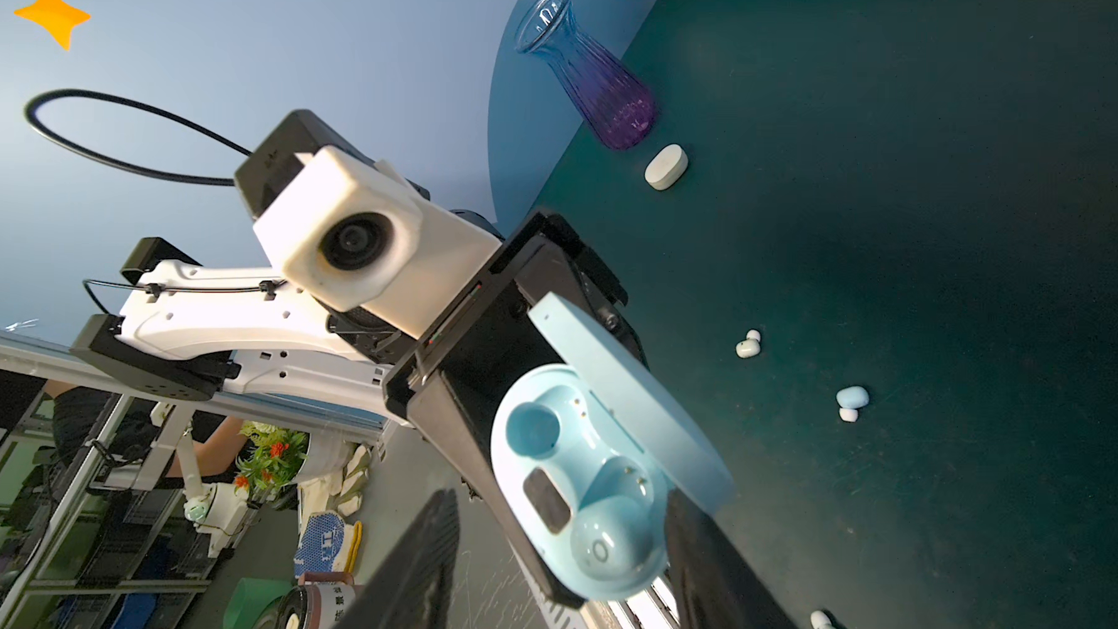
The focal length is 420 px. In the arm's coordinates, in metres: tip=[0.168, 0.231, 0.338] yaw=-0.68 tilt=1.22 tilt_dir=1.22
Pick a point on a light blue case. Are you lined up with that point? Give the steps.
Light blue case: pixel (586, 422)
Where the gripper would land if lowered vertically: (596, 521)
Gap right in the picture ≈ -0.003 m
Gap up in the picture ≈ 0.022 m
Picture right, in the arm's axes = (cos(yaw), sin(yaw)) = (cos(-0.68), sin(-0.68)) = (0.778, -0.629)
Picture up, in the arm's axes = (-sin(yaw), cos(yaw)) = (0.629, 0.778)
Move = gap right × picture right + gap up × picture up = -0.003 × (0.778, -0.629) + 0.022 × (0.629, 0.778) = (0.012, 0.019) m
Target = tip + move = (0.168, 0.231) + (0.012, 0.019) = (0.180, 0.250) m
Length of the move = √(0.012² + 0.019²) = 0.022 m
Lined up (within 0.02 m)? 0.022 ≥ 0.02, so no
